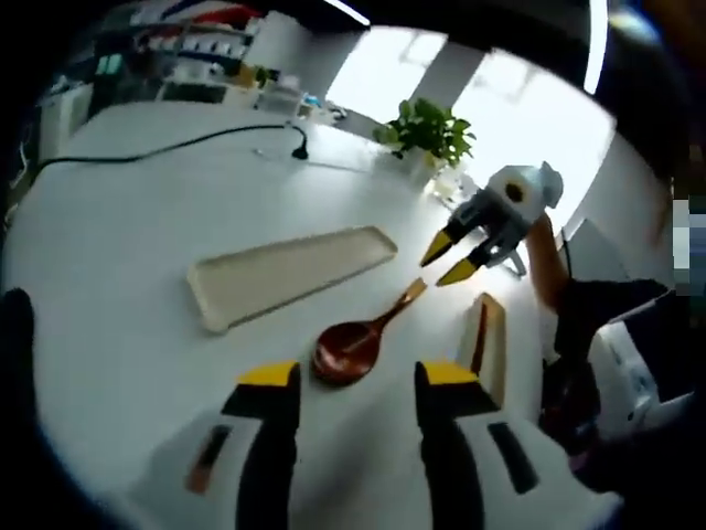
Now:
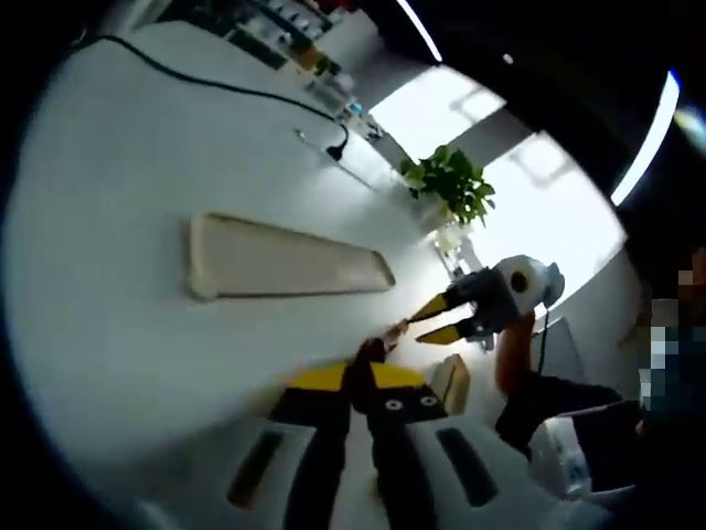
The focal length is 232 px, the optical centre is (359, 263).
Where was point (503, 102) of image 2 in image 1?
[445, 36]
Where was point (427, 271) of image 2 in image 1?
[434, 222]
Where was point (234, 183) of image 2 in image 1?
[213, 225]
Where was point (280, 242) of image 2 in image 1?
[272, 256]
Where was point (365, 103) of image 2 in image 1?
[317, 92]
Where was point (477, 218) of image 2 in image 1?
[464, 154]
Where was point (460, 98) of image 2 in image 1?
[404, 49]
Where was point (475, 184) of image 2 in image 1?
[450, 124]
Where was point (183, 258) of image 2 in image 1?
[192, 307]
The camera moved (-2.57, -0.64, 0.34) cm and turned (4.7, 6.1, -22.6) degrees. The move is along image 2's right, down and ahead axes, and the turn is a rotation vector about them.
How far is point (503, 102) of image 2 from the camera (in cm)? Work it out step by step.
Same point in image 1: (445, 36)
Lens distortion: too large to triangulate
Depth ≈ 225.7 cm
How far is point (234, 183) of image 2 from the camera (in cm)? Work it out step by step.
Same point in image 1: (213, 225)
Lens distortion: too large to triangulate
Depth ≈ 16.9 cm
